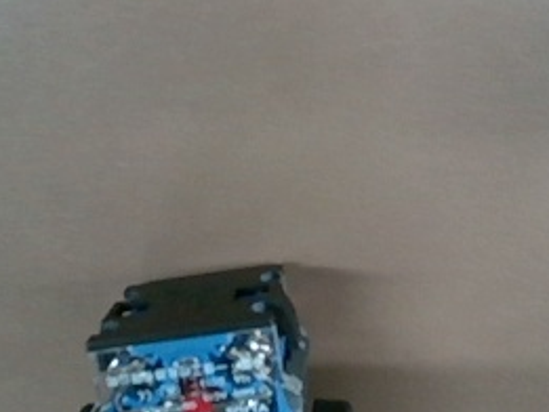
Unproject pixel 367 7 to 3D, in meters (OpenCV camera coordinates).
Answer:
(0.017, -0.036, 0.145)

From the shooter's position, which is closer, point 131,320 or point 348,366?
point 131,320

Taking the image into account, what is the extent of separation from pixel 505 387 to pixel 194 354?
0.224 ft

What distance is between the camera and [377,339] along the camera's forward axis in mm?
165

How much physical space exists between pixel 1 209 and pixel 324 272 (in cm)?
6.5

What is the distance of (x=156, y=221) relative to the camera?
6.32 inches

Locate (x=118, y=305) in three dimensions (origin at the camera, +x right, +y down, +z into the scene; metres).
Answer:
(-0.028, 0.018, 0.149)

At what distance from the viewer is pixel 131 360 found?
135 mm

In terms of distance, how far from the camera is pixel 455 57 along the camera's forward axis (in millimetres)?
146

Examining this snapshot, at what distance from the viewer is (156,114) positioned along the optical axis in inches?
6.05

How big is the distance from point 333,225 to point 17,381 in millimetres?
75

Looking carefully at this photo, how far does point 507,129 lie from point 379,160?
24 mm

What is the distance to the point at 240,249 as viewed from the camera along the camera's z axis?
6.34 inches

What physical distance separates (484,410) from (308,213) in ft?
0.179

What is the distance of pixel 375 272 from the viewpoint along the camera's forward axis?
0.160 m

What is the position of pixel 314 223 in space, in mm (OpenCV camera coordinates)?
(8, 3, 158)

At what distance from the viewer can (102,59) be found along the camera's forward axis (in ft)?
0.496

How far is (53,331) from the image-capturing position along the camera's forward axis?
0.557ft
